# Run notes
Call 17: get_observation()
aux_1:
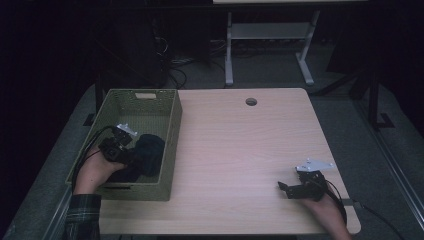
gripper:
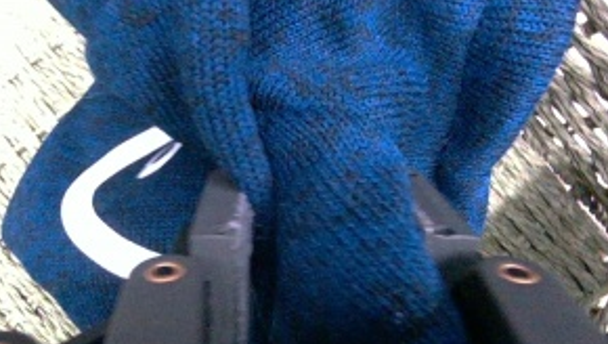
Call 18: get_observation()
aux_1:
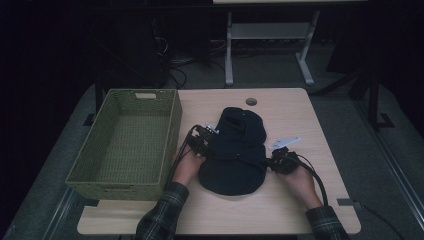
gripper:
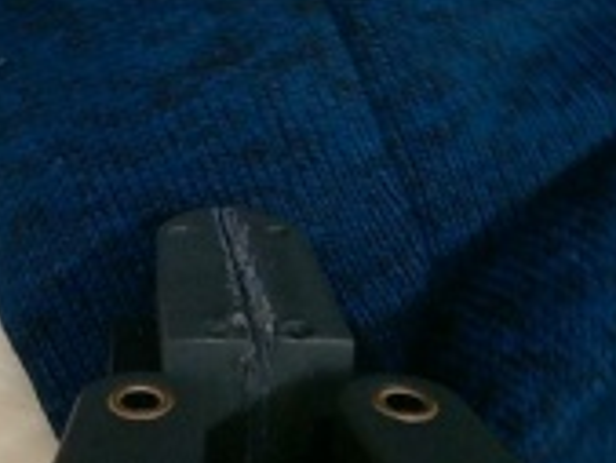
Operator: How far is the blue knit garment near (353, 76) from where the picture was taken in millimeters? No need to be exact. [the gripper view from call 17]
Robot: 88 mm.
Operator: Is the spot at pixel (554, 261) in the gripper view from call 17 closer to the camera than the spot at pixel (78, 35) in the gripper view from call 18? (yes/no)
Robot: No.
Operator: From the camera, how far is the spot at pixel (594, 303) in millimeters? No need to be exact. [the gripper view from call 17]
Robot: 185 mm.
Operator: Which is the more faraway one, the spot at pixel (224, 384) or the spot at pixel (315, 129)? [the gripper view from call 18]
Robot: The spot at pixel (315, 129).
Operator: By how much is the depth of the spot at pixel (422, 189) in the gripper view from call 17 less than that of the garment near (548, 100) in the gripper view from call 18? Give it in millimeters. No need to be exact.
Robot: 28 mm.
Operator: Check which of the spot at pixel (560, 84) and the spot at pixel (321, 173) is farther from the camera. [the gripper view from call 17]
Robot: The spot at pixel (560, 84).
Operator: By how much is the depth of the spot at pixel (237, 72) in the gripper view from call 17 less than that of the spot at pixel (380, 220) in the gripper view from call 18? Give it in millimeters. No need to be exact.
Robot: 23 mm.
